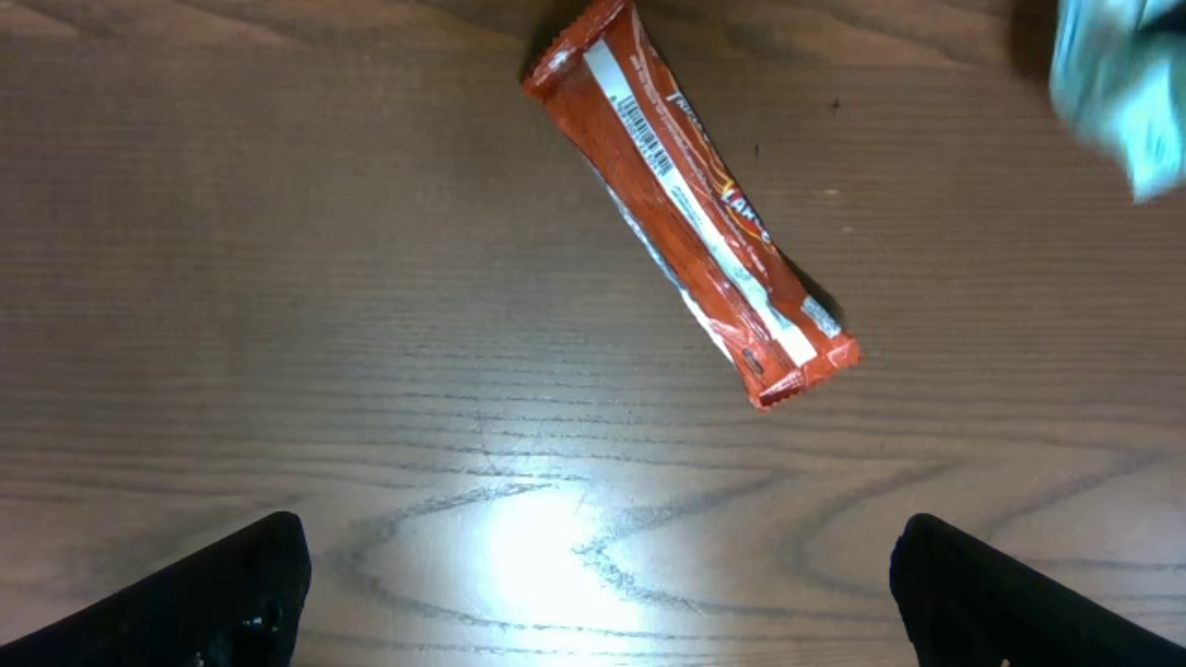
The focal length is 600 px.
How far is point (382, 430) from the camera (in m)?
0.255
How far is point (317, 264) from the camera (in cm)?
23.8
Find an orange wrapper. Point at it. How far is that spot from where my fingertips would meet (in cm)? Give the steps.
Where the fingertips would meet: pixel (591, 547), depth ≈ 9.5 cm
Orange wrapper: pixel (603, 84), depth ≈ 22.9 cm
Ahead = object depth - fingertip depth = 22.9 - 9.5 = 13.4 cm
Right of the fingertips ≈ 0.3 cm
Down from the fingertips ≈ -12.9 cm
Straight-line distance = sqrt(ahead^2 + right^2 + down^2) = sqrt(13.4^2 + 0.3^2 + (-12.9)^2) = 18.6 cm
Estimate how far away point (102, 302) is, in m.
0.232
